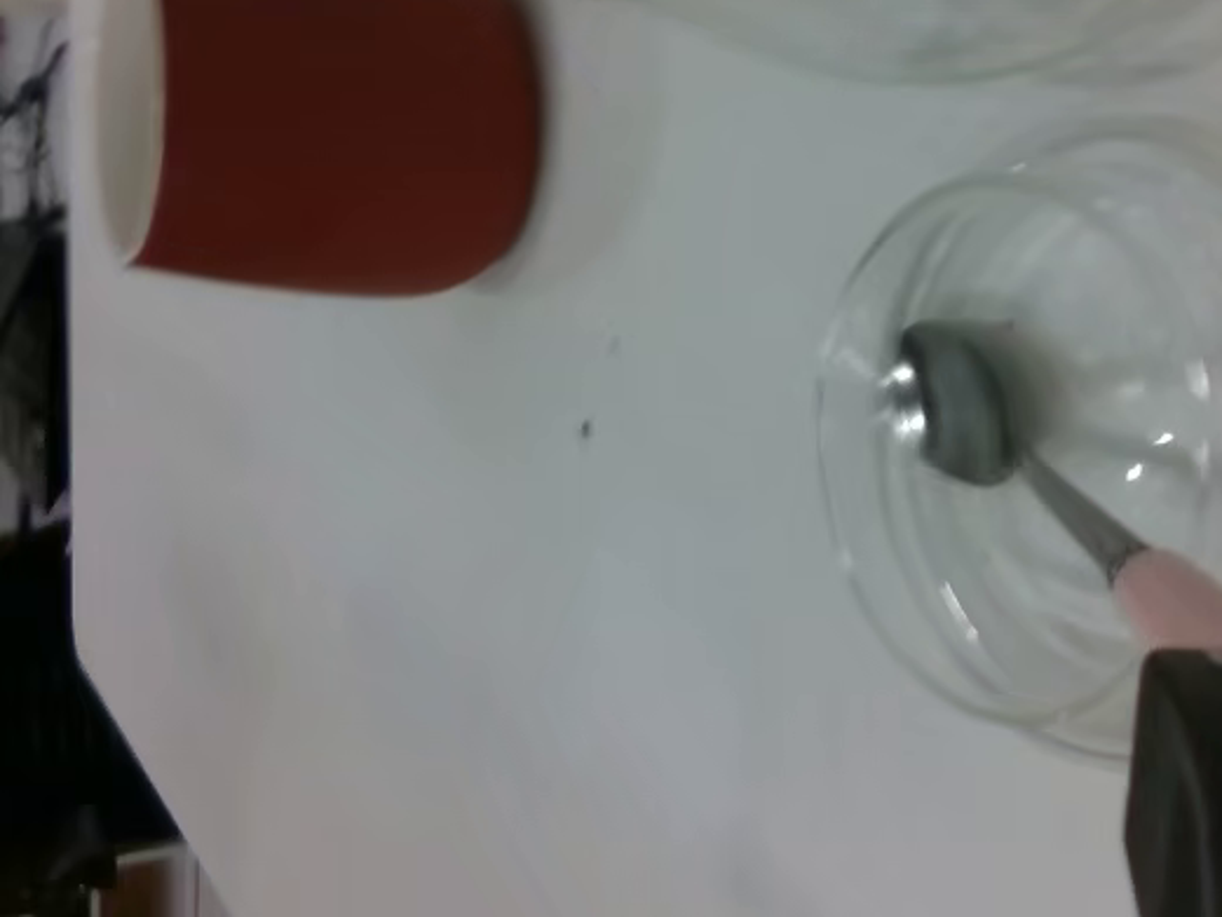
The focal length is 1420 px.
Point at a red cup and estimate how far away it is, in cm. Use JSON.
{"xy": [320, 85], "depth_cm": 31.6}
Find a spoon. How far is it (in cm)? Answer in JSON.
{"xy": [962, 399], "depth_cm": 22.3}
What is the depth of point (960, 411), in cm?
22.4
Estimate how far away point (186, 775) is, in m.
0.65
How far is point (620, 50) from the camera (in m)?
0.31
